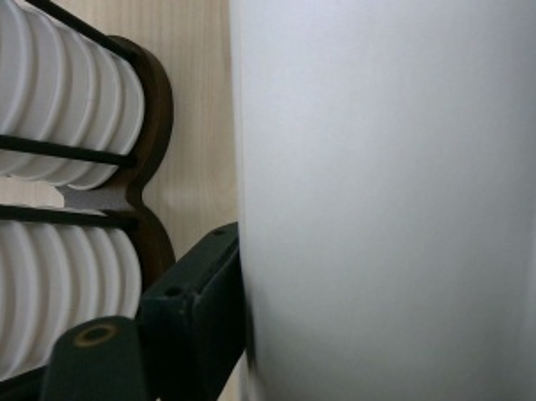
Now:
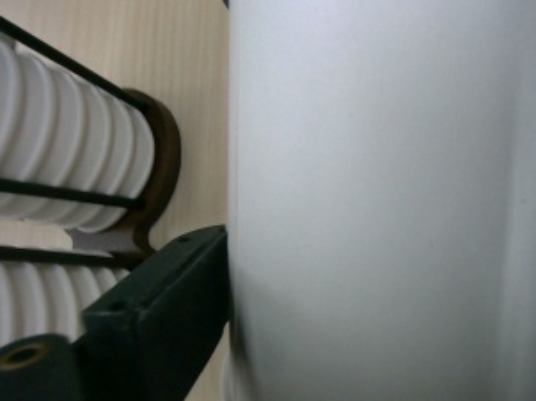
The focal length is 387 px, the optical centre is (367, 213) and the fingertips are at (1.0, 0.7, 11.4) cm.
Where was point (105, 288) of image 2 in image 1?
[99, 249]
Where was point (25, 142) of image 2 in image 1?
[3, 93]
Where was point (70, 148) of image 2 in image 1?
[52, 99]
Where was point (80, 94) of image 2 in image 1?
[60, 40]
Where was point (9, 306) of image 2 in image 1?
out of view
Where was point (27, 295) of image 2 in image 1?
[17, 254]
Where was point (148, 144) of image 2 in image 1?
[137, 97]
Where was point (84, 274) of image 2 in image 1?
[76, 233]
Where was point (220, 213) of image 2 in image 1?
[216, 172]
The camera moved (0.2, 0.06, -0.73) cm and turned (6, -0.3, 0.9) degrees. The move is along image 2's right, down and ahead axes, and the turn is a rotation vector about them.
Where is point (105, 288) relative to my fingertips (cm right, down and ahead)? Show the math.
Match in image 1: (99, 249)
Lens distortion: small
With the camera's turn undone = (99, 249) rotated by (-6, 0.3, -0.9) degrees = (99, 295)
Shift in y = 295 - 288 = 7 px, too small to triangulate
Depth ≈ 19.8 cm
Right of the camera ≈ -13.6 cm
Down from the camera ≈ 3.9 cm
From the fingertips = (right, down, depth) - fingertips = (-13.6, 3.9, 19.8) - (1.0, 0.7, 11.4) = (-14.6, 3.2, 8.4) cm
Between the fingers? no
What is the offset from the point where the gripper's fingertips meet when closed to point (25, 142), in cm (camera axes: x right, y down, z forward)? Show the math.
Match in image 1: (3, 93)
Lens distortion: small
With the camera's turn undone = (3, 93) rotated by (-6, 0.3, -0.9) degrees = (14, 142)
Shift in x = 14 - 25 = -11 px
Pixels from centre = 14 - 367 = -353 px
Depth = (focal length × move right - pixels from centre × move ahead) / shift = (387 × 0.2 - (-353) × (-0.73)) / (-11) = (77.4 - 257.69) / (-11) = -180.29 / (-11) = 16.4 cm
Right of the camera ≈ -14.7 cm
Down from the camera ≈ -3.1 cm
From the fingertips = (right, down, depth) - fingertips = (-14.7, -3.1, 16.4) - (1.0, 0.7, 11.4) = (-15.7, -3.8, 5.0) cm
Between the fingers? no
